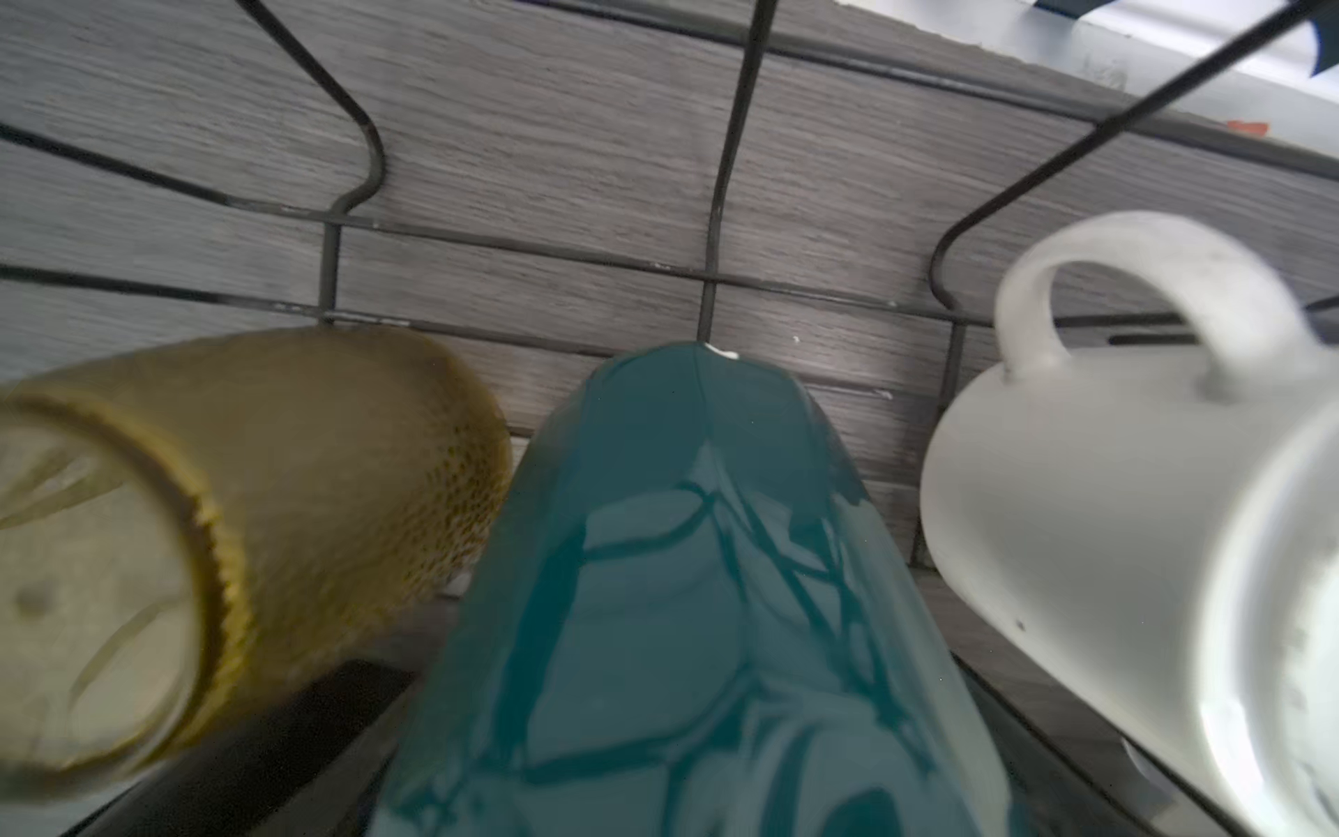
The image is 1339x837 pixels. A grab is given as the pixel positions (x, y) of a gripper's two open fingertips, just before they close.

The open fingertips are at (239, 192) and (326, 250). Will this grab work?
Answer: No

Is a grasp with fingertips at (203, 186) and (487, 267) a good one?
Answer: Yes

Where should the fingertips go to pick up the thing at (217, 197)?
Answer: [[350, 277], [352, 188]]

